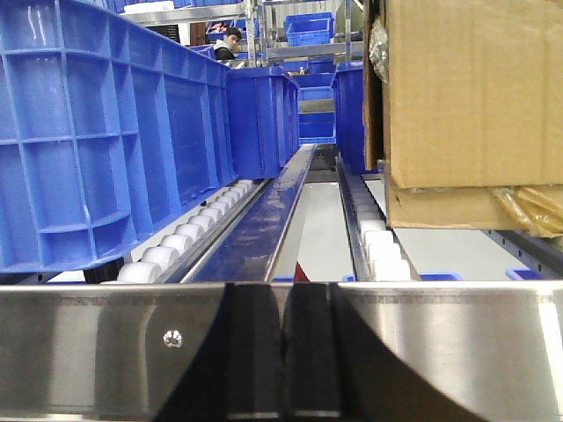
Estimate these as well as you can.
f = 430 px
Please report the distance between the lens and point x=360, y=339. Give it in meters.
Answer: 0.085 m
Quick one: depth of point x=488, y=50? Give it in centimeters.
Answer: 32.1 cm
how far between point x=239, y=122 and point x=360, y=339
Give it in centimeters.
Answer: 62.4 cm
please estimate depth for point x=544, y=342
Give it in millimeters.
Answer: 200 mm
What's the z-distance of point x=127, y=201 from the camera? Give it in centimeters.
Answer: 31.0 cm
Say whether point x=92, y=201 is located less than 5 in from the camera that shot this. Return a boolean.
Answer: false
